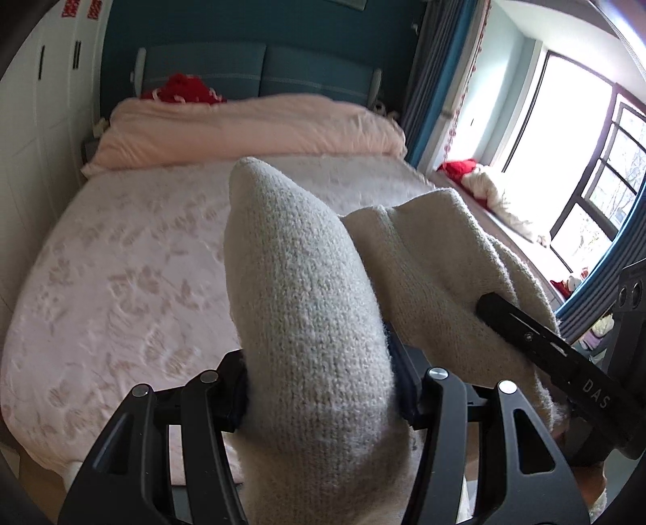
The spot at (x=179, y=335) is at a depth of 38.7 cm.
The estimated depth of the spot at (x=181, y=370) from the camera is 34.1 cm.
The distance from the camera to the spot at (x=113, y=299) is 38.2 cm.
From the spot at (x=181, y=370) to the spot at (x=147, y=216) it is 48.6 cm.
In this image, the depth of the spot at (x=163, y=245) is roughly 52.8 cm.
The spot at (x=183, y=76) appears at a camera distance of 93.5 cm.
Taking depth into account, the spot at (x=531, y=230) and the spot at (x=163, y=245) are 229.7 cm apart.
The distance from the camera to the spot at (x=147, y=216) is 58.8 cm.
